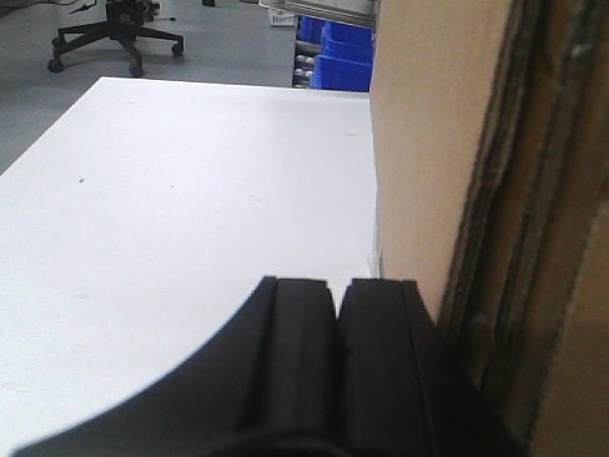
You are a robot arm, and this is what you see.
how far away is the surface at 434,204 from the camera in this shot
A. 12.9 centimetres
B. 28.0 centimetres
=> A. 12.9 centimetres
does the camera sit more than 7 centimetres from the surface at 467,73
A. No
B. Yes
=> B. Yes
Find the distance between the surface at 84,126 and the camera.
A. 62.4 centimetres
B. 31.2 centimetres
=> A. 62.4 centimetres
